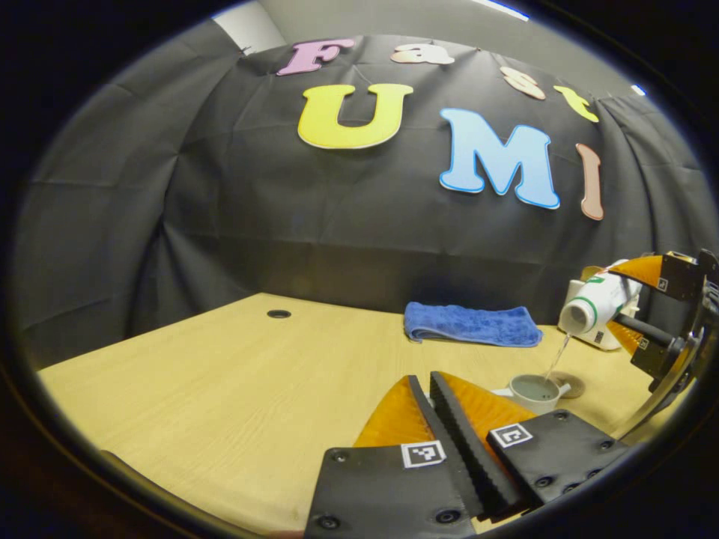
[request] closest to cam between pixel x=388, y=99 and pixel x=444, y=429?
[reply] Pixel x=444, y=429
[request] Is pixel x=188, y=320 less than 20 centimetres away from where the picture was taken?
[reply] No
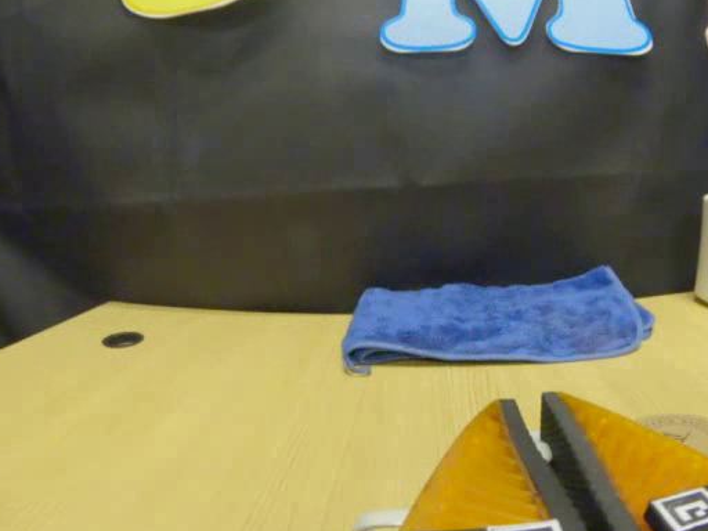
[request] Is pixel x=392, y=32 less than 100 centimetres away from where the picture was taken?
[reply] Yes
